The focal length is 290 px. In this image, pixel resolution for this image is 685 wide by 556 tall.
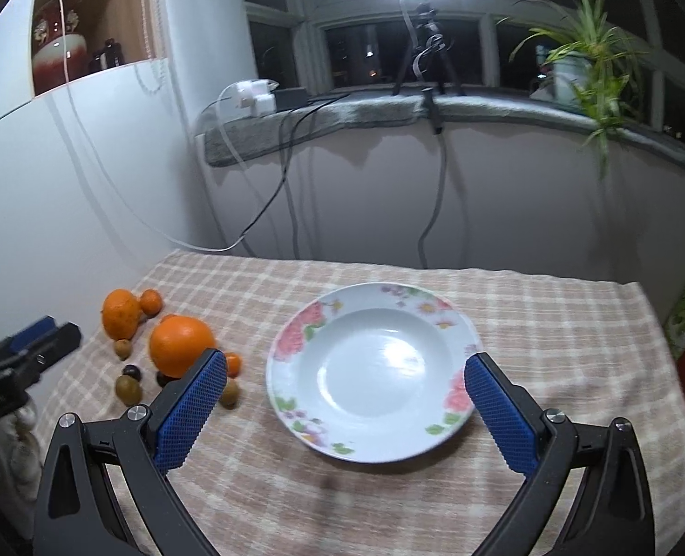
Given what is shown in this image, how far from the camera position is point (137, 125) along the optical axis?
37.4 cm

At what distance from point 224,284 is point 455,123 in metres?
0.413

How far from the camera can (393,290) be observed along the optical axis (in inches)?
11.32

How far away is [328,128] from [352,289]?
27.7 centimetres

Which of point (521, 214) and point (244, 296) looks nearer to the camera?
point (244, 296)

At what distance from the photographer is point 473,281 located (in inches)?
12.71

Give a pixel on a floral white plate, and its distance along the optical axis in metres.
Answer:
[374,373], 0.244 metres

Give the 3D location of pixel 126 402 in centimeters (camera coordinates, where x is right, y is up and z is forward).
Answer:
(-23.5, -13.7, 22.5)

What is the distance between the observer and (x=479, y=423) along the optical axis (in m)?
0.191

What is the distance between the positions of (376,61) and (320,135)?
0.837m

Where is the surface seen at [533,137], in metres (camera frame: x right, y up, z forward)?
(0.286, 0.208, 0.321)

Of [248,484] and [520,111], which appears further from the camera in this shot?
[520,111]

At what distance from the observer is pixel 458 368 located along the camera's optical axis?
0.699 feet

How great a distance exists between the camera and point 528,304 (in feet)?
0.905

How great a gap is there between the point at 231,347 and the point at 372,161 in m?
0.349

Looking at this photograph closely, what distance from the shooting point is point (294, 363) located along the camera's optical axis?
24.4 cm

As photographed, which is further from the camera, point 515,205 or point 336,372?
point 515,205

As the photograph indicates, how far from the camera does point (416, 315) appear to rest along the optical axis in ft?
0.883
